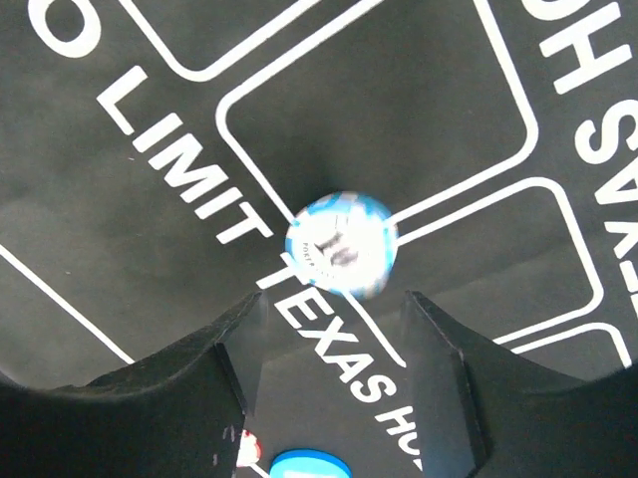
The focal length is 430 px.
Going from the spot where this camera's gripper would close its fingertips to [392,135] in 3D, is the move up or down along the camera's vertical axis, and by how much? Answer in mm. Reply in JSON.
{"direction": "up", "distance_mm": 56}

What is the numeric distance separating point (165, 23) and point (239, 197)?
2.49 inches

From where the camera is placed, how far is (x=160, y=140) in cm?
16.1

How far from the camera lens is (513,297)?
6.98 inches

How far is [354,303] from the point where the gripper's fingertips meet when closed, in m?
0.043

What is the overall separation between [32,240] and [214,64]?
12.1 centimetres

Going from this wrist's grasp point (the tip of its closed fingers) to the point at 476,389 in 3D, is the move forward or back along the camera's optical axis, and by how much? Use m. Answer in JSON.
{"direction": "back", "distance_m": 0.080}

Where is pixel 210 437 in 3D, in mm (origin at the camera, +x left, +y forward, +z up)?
(23, 94, -43)

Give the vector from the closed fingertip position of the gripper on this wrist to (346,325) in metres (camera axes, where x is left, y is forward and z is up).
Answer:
(-0.007, 0.049, -0.019)

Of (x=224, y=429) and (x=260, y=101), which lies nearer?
(x=224, y=429)

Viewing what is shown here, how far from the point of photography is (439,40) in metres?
0.130

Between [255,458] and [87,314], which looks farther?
[255,458]

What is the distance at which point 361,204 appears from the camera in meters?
0.147

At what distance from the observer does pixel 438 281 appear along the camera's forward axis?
17.8 centimetres

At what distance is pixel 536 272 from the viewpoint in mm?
169

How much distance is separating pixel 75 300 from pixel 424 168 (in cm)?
17.4

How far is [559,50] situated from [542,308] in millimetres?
103

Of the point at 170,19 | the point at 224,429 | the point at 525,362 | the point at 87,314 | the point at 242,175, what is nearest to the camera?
the point at 525,362

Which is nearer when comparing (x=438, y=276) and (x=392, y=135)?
(x=392, y=135)

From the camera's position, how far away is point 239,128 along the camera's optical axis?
15.4 centimetres

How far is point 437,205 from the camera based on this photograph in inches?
6.29

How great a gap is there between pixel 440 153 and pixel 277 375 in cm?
13.9

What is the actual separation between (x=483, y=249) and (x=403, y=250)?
32 millimetres

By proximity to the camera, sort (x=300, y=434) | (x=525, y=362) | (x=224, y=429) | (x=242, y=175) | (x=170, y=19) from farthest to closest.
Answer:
(x=300, y=434) > (x=242, y=175) > (x=170, y=19) > (x=224, y=429) > (x=525, y=362)

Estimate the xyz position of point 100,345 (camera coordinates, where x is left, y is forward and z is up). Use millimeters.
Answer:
(113, 227, -55)

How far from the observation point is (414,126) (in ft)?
0.477

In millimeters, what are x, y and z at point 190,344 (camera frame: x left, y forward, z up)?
(29, 100, -24)
